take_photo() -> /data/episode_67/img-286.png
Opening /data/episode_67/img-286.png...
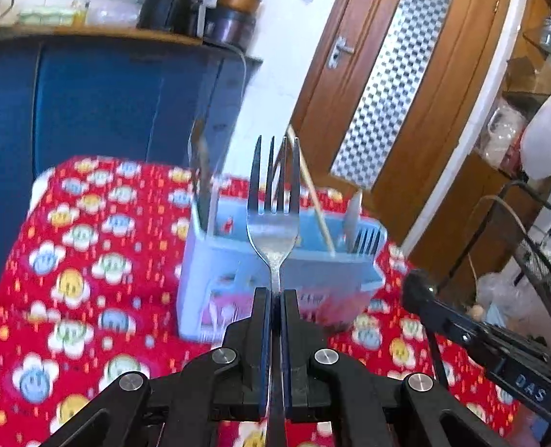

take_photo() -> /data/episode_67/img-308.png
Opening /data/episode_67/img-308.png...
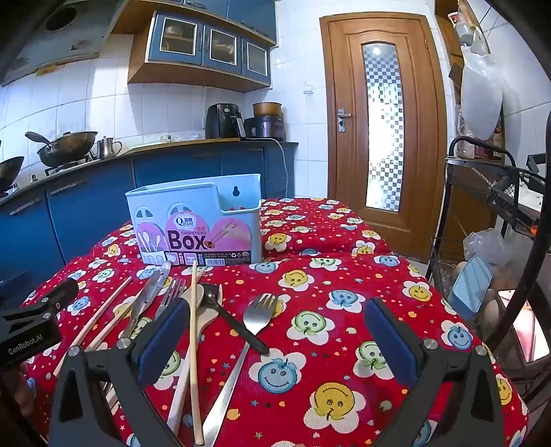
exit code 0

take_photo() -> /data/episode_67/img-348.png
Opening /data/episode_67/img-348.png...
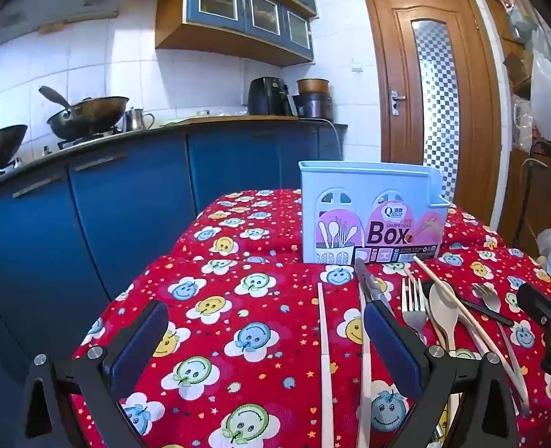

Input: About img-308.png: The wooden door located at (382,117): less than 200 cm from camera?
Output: yes
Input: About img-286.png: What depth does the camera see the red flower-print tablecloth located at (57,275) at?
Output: 23.0 cm from the camera.
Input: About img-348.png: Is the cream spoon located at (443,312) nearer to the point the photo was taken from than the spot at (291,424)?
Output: no
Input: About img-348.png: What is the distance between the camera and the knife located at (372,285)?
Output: Its depth is about 20.6 cm.
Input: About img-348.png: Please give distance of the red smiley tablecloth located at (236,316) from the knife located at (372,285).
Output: Approximately 13.0 cm.
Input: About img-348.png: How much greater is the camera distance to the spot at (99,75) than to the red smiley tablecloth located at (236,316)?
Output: 49.6 cm more distance.
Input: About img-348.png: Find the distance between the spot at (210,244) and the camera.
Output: It's 32.2 cm away.
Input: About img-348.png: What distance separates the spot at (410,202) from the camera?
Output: Its depth is about 22.3 cm.
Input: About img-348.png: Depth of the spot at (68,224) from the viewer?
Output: 42.1 cm from the camera.
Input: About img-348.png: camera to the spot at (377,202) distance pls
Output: 22.6 cm.
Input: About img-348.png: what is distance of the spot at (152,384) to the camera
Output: About 11.6 cm from the camera.
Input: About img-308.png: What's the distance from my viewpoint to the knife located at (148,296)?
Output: Around 19.8 cm.
